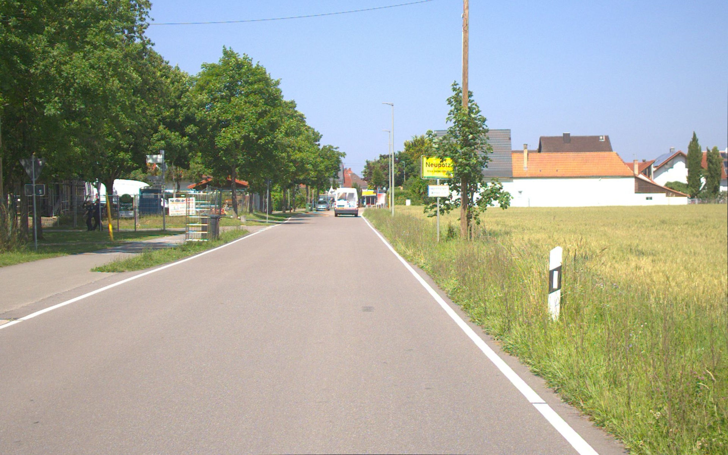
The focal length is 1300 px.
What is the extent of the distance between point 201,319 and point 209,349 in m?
3.60

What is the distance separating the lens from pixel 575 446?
8247 mm

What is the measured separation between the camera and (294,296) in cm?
2083

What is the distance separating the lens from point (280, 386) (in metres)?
10.8

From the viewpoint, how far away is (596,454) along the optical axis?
7.99 m

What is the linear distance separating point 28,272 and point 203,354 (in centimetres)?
1514

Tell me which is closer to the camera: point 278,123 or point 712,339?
point 712,339

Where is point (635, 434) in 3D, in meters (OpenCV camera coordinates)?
(1.73, 1.33, 8.20)

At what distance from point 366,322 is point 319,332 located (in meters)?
1.41

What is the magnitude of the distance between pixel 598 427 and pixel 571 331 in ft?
12.0

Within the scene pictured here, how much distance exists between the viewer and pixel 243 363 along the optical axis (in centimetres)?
1256

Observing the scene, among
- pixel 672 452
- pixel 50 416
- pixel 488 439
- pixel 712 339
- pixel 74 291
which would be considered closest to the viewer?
pixel 672 452

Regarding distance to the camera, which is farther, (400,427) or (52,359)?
(52,359)

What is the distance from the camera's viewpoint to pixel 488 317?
16506 mm

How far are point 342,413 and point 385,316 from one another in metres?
8.09

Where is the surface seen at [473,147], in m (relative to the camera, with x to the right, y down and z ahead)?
(3.21, -2.14, 37.14)

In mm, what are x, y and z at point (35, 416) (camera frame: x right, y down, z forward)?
(-2337, 1376, 9313)

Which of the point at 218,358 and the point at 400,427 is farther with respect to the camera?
the point at 218,358

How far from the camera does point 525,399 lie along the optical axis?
402 inches

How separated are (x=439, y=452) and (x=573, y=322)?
160 inches

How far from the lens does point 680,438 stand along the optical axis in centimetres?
753

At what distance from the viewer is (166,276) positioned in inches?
1019

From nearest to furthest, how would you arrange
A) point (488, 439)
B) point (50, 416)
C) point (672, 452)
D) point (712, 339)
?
point (672, 452) → point (488, 439) → point (50, 416) → point (712, 339)
